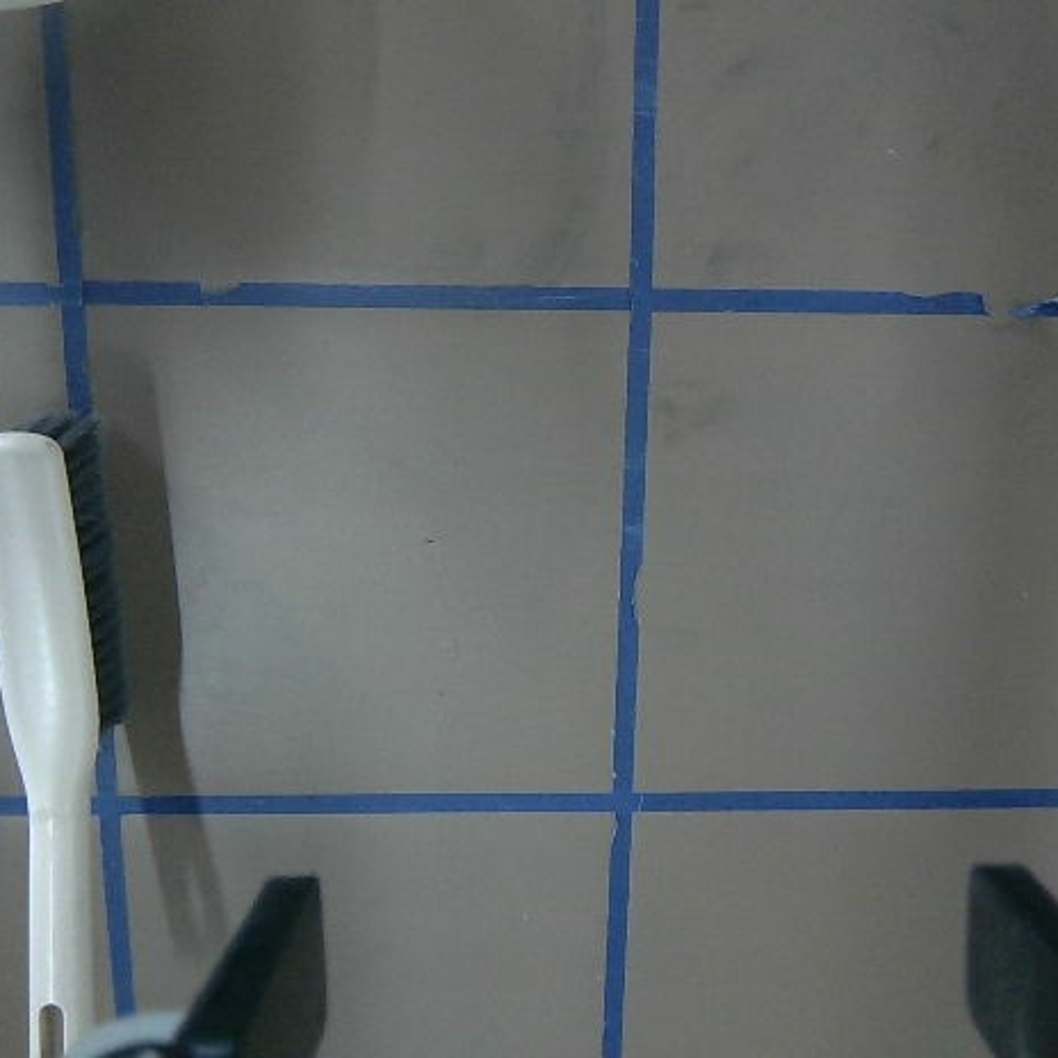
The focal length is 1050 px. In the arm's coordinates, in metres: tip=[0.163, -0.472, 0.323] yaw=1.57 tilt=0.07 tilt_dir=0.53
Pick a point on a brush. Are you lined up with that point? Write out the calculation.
Brush: at (37, 486)
Where the gripper would land: (565, 532)
Error right in the picture ~ -0.208 m
Error up in the picture ~ 0.033 m
Picture right, in the arm's axes = (cos(yaw), sin(yaw)) = (cos(1.57), sin(1.57)) = (0.001, 1.000)
Picture up, in the arm's axes = (-sin(yaw), cos(yaw)) = (-1.000, 0.001)
Move = error right * picture right + error up * picture up = -0.208 * (0.001, 1.000) + 0.033 * (-1.000, 0.001) = (-0.033, -0.208) m
New position = tip + move = (0.163, -0.472) + (-0.033, -0.208) = (0.130, -0.680) m
Distance to move = sqrt((-0.033)**2 + (-0.208)**2) = 0.211 m
Lined up (within 0.02 m)? 0.211 >= 0.02, so no
